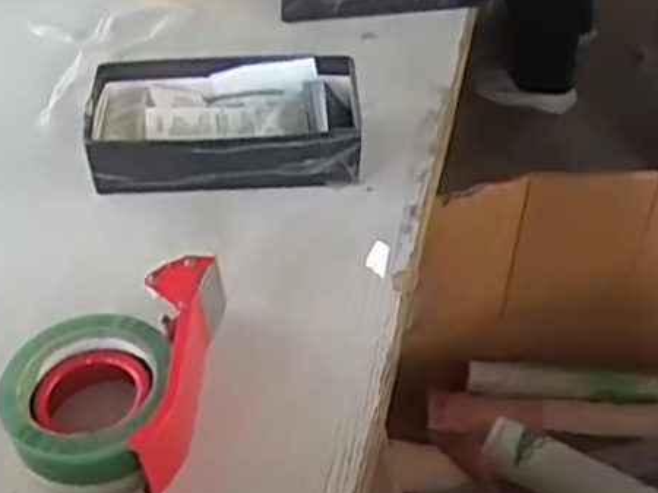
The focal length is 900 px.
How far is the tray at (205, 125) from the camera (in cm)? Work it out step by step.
Opposite edges: (83, 129), (362, 118)
Physical size ≈ 22.8 cm
Size in the image = √((362 − 83)² + (129 − 118)²) = 279 px
Depth = focal length × physical size ÷ size in the image = 900 × 22.8 ÷ 279 = 73.5 cm
